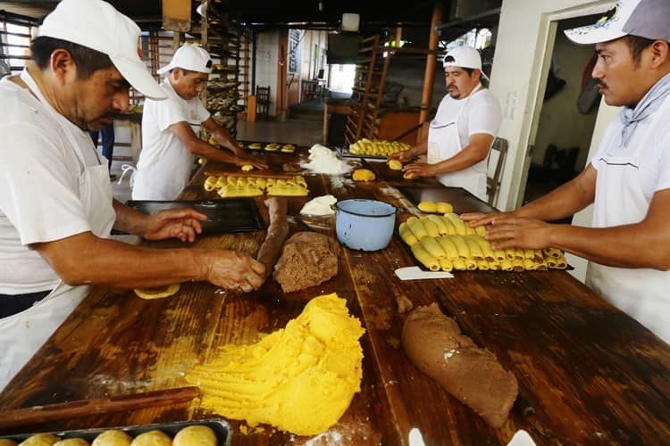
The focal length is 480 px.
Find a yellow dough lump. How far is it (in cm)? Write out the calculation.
Location: (289, 372)
Opposite edges: (204, 406), (359, 343)
Apparent size = sqrt((359 - 204)**2 + (406 - 343)**2) = 167 px
Physical size ~ 37.4 cm
Depth = focal length * physical size / apparent size = 480 * 37.4 / 167 = 107.5 cm
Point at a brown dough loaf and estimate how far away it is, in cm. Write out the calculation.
Location: (459, 364)
Opposite edges: (408, 316), (508, 410)
Apparent size = sqrt((508 - 408)**2 + (410 - 316)**2) = 137 px
Physical size ~ 31.4 cm
Depth = focal length * physical size / apparent size = 480 * 31.4 / 137 = 110.0 cm
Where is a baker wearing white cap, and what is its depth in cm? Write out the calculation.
Location: (180, 129)
Opposite edges: (166, 199), (198, 47)
Apparent size = sqrt((198 - 166)**2 + (199 - 47)**2) = 155 px
Physical size ~ 86.1 cm
Depth = focal length * physical size / apparent size = 480 * 86.1 / 155 = 266.6 cm
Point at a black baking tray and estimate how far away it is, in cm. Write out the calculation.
Location: (213, 212)
Opposite edges: (126, 202), (262, 219)
Apparent size = sqrt((262 - 126)**2 + (219 - 202)**2) = 137 px
Physical size ~ 54.8 cm
Depth = focal length * physical size / apparent size = 480 * 54.8 / 137 = 192.0 cm
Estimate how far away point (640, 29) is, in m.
1.371
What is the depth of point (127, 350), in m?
1.147
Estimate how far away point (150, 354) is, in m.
1.139
